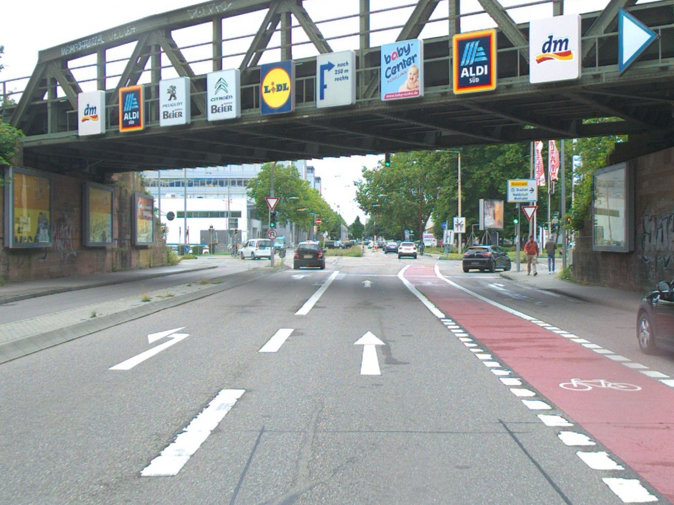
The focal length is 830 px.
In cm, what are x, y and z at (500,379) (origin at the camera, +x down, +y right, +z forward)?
(141, 191, 957)

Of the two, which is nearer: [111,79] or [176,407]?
[176,407]

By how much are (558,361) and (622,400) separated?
2.82 m

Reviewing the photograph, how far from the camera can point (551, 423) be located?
23.7 ft

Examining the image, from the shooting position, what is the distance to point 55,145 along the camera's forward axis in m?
31.7

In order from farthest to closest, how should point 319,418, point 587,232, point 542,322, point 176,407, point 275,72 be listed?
point 587,232
point 275,72
point 542,322
point 176,407
point 319,418

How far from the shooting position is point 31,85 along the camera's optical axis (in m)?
32.6

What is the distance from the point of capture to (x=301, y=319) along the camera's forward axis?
1678cm

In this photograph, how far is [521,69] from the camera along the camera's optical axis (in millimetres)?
21452

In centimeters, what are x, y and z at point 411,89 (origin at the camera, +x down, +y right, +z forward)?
(-416, 199, 2195)

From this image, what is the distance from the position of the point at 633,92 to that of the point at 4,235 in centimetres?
2186

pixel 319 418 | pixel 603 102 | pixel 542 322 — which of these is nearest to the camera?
pixel 319 418

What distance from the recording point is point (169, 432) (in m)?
6.77

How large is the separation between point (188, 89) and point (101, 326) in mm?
14481

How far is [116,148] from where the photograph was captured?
34.5m

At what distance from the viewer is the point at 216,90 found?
26.2 metres

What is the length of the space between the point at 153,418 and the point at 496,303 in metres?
16.4

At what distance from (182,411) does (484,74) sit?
49.8 ft

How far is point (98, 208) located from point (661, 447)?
121ft

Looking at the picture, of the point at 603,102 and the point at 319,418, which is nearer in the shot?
the point at 319,418

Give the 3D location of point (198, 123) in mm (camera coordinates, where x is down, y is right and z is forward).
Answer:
(-4034, -4503, 27211)

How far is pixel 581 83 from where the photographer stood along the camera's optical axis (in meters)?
19.4
